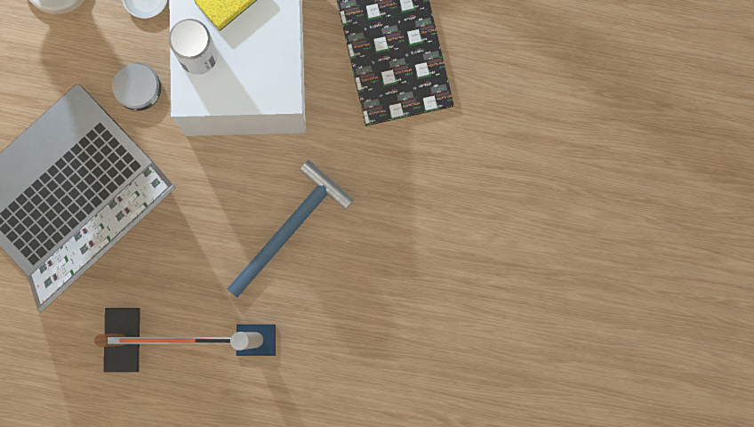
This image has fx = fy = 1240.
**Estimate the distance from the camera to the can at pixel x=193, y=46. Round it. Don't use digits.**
One hundred ninety-six centimetres

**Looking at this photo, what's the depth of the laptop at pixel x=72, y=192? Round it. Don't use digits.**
Two hundred twenty-four centimetres

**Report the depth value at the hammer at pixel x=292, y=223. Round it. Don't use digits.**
Two hundred twenty-three centimetres

